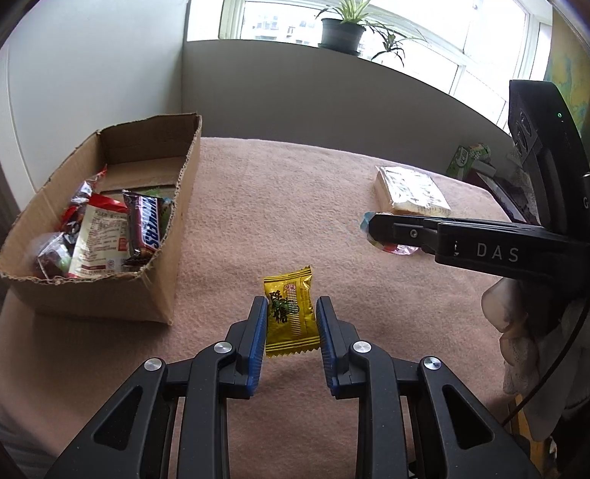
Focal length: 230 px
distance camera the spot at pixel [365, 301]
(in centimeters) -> About 17.6 centimeters from the camera.
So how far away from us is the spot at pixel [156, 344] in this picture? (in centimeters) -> It's roughly 12.2 centimeters from the lens.
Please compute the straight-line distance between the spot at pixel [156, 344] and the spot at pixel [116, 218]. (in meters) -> About 0.106 meters apart.
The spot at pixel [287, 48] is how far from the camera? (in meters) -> 0.533 meters from the camera.
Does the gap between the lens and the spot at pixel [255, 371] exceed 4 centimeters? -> yes
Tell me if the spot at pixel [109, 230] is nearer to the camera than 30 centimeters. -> yes
